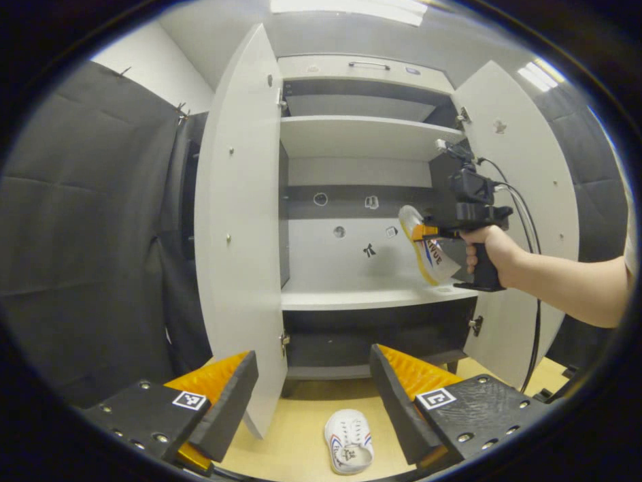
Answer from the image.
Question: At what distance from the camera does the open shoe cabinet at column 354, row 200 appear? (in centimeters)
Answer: 62.8

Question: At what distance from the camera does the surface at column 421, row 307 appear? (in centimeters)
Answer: 62.2

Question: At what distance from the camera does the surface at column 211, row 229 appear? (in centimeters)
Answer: 16.4

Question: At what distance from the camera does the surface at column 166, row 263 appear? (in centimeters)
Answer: 87.0

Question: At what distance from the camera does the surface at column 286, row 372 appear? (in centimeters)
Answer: 40.0

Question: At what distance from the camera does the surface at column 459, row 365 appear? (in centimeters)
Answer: 45.3

